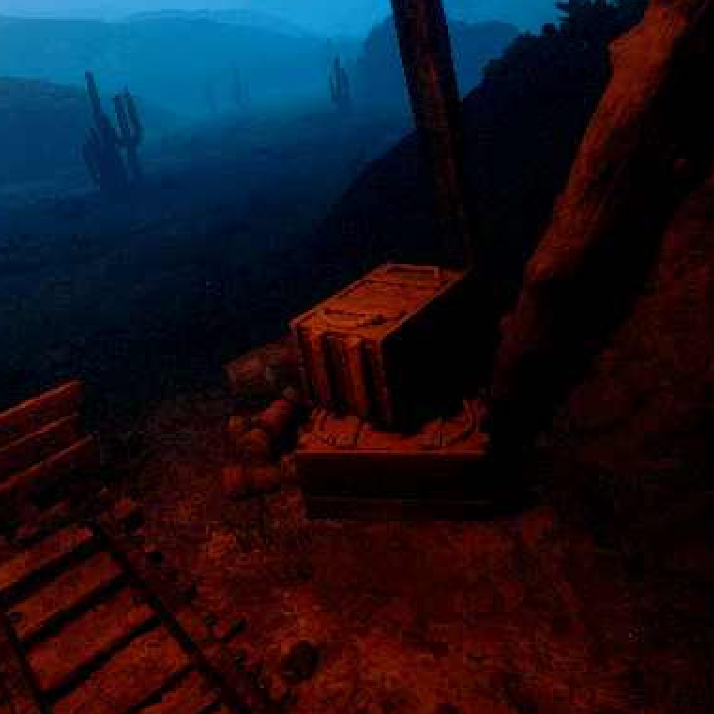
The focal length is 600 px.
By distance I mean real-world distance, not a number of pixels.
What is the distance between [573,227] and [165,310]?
653cm

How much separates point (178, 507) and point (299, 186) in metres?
12.3

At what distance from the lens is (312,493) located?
143 inches

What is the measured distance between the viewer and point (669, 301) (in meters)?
3.05

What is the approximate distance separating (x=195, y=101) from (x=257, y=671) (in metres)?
75.0

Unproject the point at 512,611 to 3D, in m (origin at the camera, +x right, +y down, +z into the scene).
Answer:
(0.70, 1.15, 3.04)

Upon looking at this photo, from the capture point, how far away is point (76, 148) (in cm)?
2768

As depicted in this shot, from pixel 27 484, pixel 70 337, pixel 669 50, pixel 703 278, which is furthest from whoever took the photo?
pixel 70 337

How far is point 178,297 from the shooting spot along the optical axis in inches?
331

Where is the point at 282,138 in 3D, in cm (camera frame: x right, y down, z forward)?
(-337, -978, 2574)

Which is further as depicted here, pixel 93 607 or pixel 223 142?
pixel 223 142

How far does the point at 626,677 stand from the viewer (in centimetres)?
273

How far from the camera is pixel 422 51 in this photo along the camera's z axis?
3314 mm

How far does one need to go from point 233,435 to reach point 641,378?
2.72 m

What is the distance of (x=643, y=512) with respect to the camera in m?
3.27

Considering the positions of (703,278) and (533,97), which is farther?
(533,97)

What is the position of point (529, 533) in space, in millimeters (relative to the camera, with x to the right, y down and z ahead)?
(887, 897, 3395)

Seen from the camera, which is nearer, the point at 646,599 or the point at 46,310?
the point at 646,599

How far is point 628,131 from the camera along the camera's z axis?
2.57m

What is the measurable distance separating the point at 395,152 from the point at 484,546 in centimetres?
561

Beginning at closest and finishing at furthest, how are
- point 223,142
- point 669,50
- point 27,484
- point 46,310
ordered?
point 669,50 < point 27,484 < point 46,310 < point 223,142

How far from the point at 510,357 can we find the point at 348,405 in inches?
38.9

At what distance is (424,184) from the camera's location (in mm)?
6643
